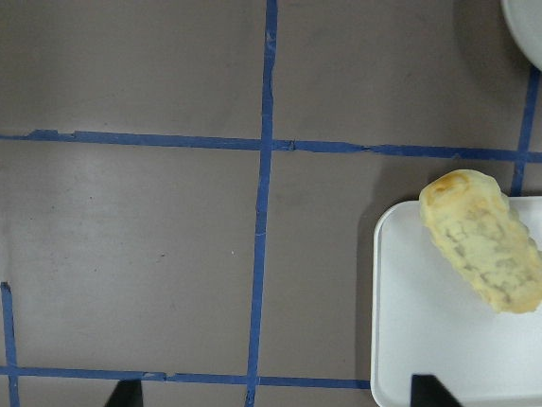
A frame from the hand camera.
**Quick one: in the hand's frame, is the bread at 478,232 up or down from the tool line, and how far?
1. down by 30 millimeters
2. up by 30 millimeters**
2

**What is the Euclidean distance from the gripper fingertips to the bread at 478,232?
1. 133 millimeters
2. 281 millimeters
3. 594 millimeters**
2

